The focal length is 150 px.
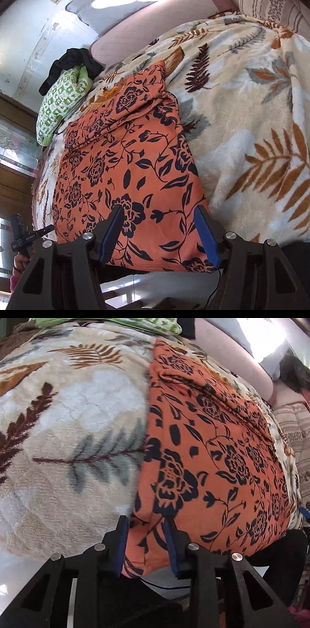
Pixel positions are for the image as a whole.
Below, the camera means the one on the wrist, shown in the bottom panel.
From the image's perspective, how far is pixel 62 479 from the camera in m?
0.112

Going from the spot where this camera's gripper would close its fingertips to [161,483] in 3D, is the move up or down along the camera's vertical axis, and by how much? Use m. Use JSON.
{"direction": "up", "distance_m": 0.033}

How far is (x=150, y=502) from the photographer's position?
133 mm

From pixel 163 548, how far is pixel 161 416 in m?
0.149

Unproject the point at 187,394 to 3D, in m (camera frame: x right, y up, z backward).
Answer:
(0.062, 0.144, -0.237)

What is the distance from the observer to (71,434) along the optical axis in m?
0.128

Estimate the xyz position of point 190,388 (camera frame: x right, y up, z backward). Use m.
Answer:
(0.066, 0.155, -0.233)

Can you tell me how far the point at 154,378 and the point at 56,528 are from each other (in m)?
0.239

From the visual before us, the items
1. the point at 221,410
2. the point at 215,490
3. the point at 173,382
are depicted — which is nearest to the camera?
the point at 215,490

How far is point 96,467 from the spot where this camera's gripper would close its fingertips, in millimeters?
65

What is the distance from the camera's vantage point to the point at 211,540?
162mm

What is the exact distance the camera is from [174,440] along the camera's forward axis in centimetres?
16.7

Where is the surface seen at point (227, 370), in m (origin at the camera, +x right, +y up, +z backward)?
(0.373, 0.515, -0.533)

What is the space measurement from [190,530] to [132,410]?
15.5cm

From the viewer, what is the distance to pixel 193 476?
0.163m

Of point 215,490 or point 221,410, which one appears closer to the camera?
point 215,490

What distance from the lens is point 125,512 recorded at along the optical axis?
0.421ft

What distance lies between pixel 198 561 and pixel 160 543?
0.245ft

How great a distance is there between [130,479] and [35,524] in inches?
4.03

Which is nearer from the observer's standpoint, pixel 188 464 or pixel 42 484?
pixel 42 484

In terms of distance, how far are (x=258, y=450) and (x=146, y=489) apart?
327mm

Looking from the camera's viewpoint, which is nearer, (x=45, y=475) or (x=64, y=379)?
(x=45, y=475)

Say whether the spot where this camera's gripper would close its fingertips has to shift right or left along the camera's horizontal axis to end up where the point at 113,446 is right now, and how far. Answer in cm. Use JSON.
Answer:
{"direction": "left", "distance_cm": 3.2}

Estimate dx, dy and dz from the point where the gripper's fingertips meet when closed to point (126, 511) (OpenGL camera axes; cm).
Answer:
(-1.6, 0.8, -0.1)

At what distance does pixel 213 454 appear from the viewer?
196 mm

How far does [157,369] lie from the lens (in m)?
0.217

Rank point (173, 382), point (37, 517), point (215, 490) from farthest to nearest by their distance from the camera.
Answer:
point (173, 382) > point (215, 490) > point (37, 517)
